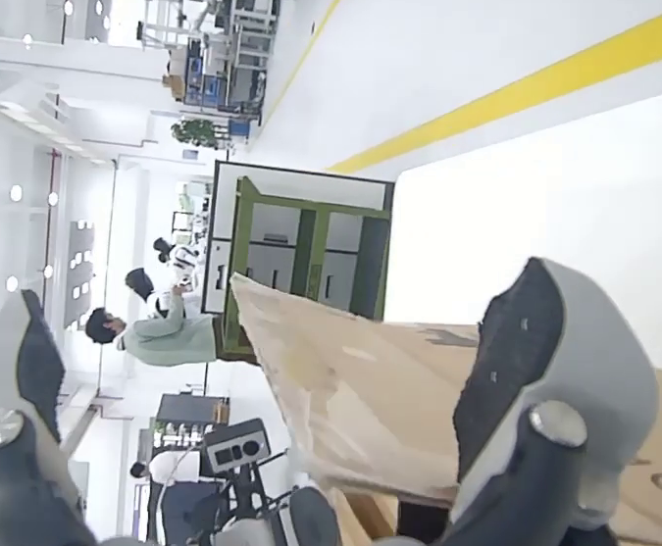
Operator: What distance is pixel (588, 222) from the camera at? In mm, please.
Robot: about 394 millimeters
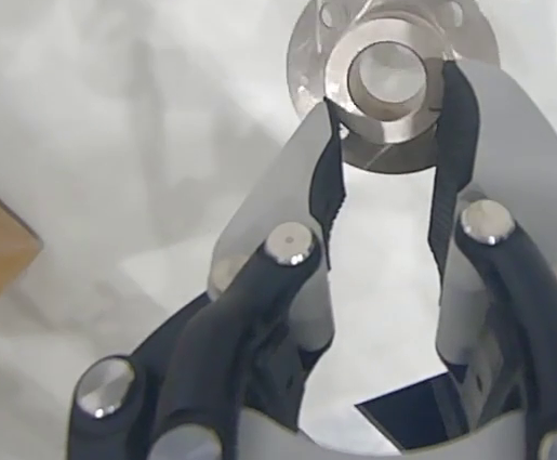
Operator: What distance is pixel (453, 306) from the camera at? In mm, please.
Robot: about 90 millimeters
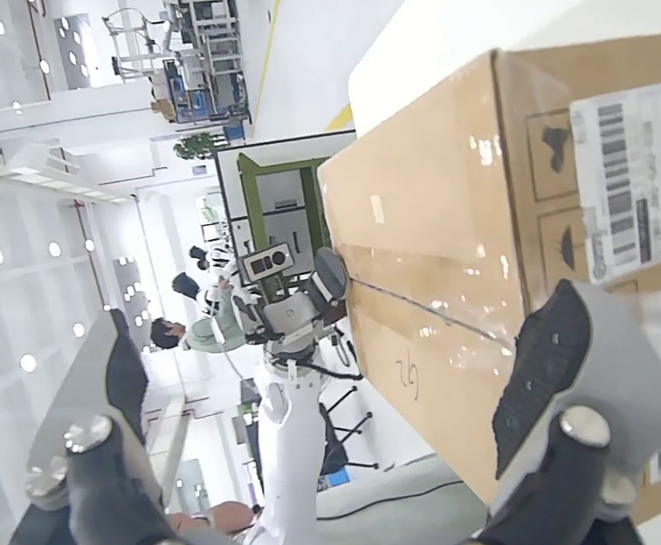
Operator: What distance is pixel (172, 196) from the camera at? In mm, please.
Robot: about 6926 millimeters
